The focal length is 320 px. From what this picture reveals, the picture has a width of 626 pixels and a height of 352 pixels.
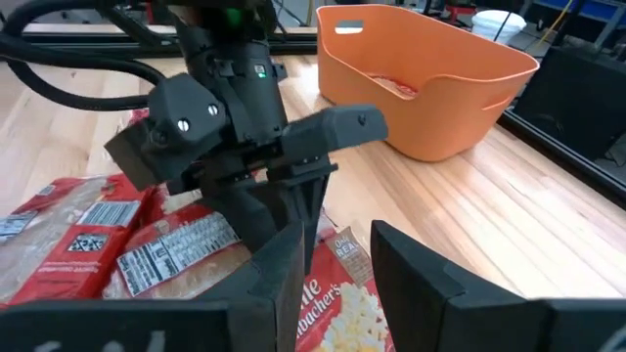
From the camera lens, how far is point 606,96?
1.787 meters

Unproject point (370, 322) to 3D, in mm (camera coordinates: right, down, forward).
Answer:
(44, 107, 235)

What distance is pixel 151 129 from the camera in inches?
6.20

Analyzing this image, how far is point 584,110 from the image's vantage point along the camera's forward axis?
6.163 ft

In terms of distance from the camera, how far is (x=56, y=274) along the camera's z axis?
0.212m

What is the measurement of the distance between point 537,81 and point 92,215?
8.283ft

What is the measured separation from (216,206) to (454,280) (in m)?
0.194

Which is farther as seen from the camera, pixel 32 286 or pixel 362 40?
pixel 362 40

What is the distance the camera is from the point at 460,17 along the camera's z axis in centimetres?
357.4

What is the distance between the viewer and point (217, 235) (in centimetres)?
25.7

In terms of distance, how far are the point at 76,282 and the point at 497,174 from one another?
0.442 meters

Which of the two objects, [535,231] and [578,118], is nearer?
[535,231]

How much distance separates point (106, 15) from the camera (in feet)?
1.588

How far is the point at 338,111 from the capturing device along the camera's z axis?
166 millimetres

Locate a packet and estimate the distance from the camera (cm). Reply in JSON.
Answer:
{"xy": [341, 303], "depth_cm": 23.8}

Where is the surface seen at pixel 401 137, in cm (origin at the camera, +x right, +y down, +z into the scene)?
(11.1, -4.9, 39.2)

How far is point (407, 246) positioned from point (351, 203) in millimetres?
246

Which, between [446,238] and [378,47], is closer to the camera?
[446,238]
